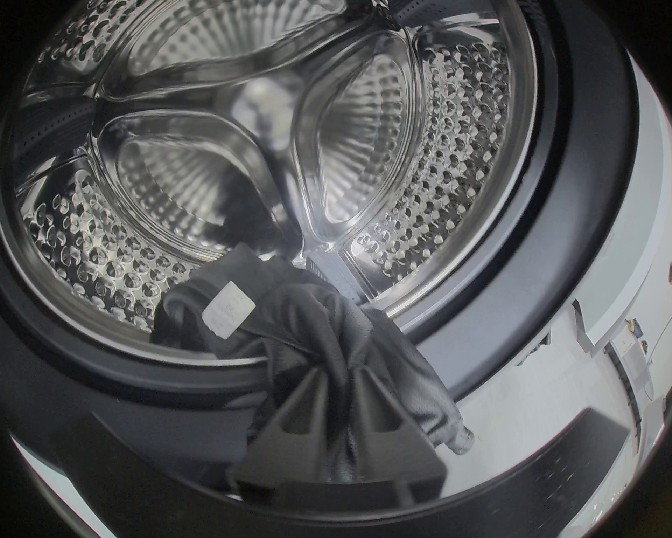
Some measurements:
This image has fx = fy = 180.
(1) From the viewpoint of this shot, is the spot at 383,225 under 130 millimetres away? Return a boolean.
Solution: False
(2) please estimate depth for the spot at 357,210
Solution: Estimated at 322 millimetres.
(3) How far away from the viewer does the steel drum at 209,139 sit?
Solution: It's roughly 174 millimetres from the lens.
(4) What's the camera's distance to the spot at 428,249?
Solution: It's about 234 millimetres away.
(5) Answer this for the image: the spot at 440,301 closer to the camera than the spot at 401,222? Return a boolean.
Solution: True
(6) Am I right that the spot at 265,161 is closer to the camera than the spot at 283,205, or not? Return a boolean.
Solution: True
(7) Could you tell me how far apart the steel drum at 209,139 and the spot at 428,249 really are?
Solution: 327 millimetres or so.
